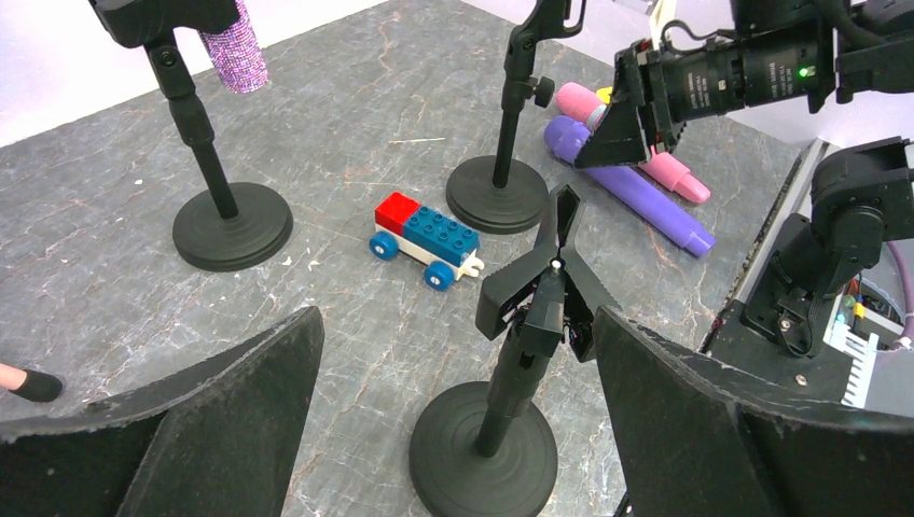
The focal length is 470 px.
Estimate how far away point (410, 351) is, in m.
0.40
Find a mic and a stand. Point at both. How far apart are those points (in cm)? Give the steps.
Mic: at (233, 49), depth ≈ 33.6 cm
Stand: at (496, 193), depth ≈ 50.6 cm
Gap across the image ≈ 21.8 cm
Depth gap = 50.6 - 33.6 = 17.0 cm
Distance = √(gap across the image² + depth gap²) = √(21.8² + 17.0²) = 27.6 cm
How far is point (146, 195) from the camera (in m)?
0.48
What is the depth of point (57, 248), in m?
0.43
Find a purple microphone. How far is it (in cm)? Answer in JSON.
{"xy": [566, 134], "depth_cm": 55.6}
